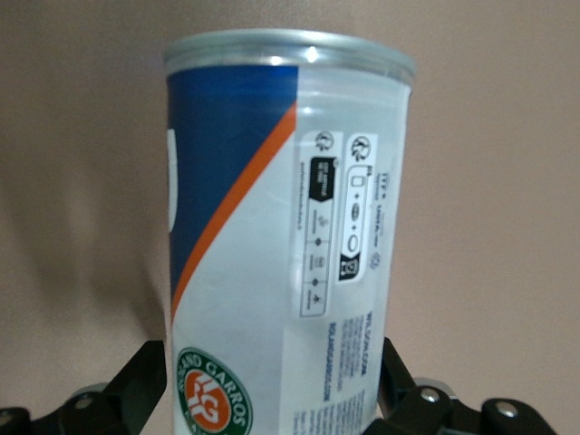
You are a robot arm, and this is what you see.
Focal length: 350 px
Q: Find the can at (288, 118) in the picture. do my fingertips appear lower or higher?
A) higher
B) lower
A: B) lower
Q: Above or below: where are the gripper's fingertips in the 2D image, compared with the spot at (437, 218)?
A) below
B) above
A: A) below
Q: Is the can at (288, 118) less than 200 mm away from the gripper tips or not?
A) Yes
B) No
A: A) Yes
